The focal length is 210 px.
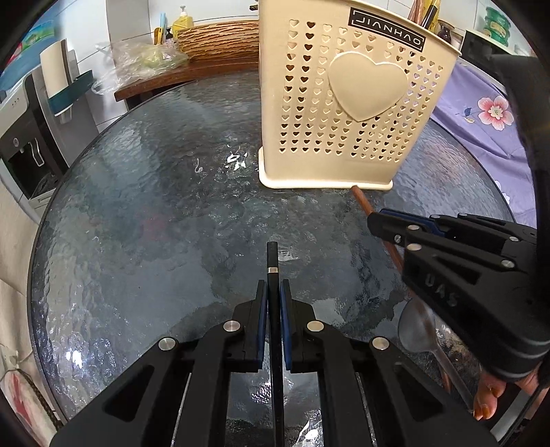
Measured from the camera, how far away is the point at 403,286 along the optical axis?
134 millimetres

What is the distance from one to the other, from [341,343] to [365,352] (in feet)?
0.036

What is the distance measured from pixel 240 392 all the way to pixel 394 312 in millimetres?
114

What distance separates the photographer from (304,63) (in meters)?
0.089

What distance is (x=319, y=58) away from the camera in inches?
3.40

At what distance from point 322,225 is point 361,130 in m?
0.079

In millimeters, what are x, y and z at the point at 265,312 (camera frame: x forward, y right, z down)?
(93, -4, 37)

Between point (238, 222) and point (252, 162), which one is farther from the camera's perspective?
point (252, 162)

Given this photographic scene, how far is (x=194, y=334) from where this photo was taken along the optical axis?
11.3cm

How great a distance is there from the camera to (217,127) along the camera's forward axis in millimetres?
240

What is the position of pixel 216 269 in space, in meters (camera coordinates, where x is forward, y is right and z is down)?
(0.138, -0.039, 0.026)

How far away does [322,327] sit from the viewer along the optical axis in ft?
0.252

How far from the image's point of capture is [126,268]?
5.20 inches

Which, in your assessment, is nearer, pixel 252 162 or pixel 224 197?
pixel 224 197

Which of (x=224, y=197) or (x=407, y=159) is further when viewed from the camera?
(x=407, y=159)

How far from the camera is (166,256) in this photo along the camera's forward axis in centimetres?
14.1

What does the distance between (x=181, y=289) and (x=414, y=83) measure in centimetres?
21.2
